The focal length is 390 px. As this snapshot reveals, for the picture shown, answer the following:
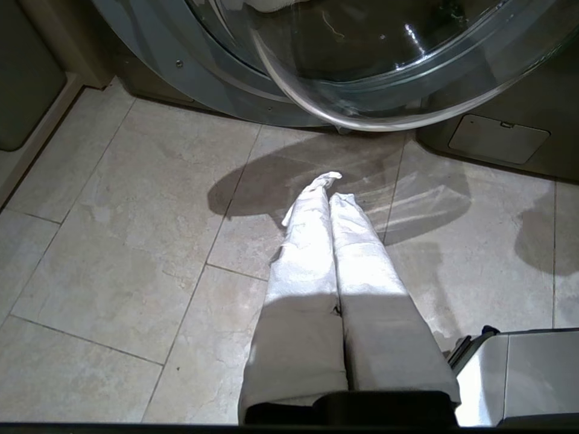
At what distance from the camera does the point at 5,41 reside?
2.704 ft

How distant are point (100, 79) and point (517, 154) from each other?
1.013 meters

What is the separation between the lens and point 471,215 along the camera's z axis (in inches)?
33.58

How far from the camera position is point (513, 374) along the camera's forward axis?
1.543ft

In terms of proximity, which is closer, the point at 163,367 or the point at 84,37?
the point at 163,367

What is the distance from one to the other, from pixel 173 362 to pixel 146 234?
0.283m

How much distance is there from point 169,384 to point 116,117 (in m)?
0.674

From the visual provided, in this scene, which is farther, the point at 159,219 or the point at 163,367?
the point at 159,219

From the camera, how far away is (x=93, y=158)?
3.159ft

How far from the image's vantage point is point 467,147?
86.1cm

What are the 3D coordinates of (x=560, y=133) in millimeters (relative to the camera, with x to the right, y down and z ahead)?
(522, -161, 754)

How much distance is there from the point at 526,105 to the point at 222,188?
636mm

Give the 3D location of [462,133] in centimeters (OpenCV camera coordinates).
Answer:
(36.5, -17.7, 83.1)

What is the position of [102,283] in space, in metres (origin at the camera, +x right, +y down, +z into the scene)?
(-0.394, 0.139, 0.823)

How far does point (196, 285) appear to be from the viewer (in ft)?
2.663

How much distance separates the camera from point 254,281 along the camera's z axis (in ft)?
2.656

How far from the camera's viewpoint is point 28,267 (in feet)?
2.775

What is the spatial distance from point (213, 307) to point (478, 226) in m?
0.583

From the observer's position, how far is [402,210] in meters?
0.866

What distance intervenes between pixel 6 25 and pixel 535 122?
42.69 inches
